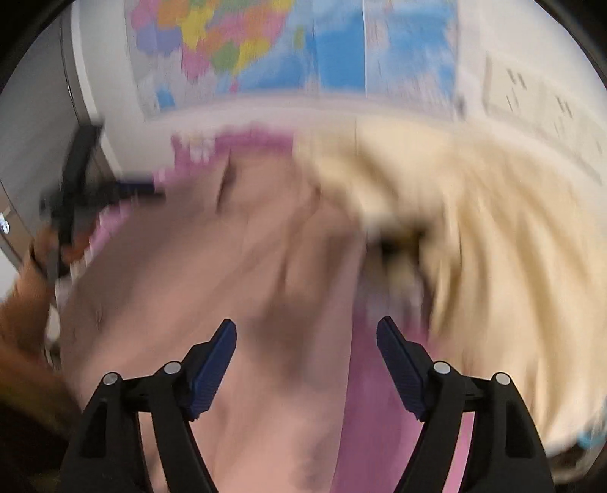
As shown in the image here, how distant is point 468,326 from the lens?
0.491 ft

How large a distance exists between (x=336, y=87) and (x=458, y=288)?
0.323 meters

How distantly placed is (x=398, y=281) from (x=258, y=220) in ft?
0.610

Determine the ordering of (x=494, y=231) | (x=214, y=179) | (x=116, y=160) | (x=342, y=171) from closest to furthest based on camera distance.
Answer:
(x=494, y=231) → (x=342, y=171) → (x=214, y=179) → (x=116, y=160)

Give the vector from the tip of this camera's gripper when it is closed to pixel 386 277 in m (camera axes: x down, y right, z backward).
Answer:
(-0.020, 0.083, -0.104)

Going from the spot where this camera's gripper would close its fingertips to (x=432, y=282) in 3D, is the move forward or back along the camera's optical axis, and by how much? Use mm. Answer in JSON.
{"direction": "forward", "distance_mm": 58}

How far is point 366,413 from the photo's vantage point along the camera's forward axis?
0.164 metres

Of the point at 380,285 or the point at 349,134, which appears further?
the point at 380,285

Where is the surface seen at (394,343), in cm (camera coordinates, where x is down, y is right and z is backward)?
(3.3, 3.6, -8.5)

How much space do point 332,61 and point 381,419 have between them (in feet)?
1.453

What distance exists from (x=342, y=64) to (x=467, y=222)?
0.941 feet

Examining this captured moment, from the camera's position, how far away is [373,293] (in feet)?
0.744

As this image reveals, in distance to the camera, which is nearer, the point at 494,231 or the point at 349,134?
the point at 494,231

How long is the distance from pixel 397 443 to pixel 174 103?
78.1 centimetres

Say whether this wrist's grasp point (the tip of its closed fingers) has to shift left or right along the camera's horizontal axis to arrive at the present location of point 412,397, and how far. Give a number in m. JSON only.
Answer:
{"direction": "right", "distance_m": 0.036}

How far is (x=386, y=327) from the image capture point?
0.311ft

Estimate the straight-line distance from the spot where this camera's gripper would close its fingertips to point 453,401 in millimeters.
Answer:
91

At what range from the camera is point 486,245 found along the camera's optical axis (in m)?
0.141

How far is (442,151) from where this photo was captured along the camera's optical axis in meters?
0.170

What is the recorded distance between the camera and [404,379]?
0.073 meters

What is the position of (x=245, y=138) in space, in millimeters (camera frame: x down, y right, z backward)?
(-253, -123, -423)

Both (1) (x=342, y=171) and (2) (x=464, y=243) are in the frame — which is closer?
(2) (x=464, y=243)

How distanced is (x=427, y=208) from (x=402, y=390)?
14.2 cm

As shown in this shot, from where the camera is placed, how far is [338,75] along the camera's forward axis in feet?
0.875

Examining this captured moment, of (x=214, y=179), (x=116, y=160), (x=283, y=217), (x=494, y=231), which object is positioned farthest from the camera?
(x=116, y=160)

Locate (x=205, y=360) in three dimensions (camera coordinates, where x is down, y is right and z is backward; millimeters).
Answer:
(36, -36, -73)

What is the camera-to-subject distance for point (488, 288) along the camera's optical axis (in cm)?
14.0
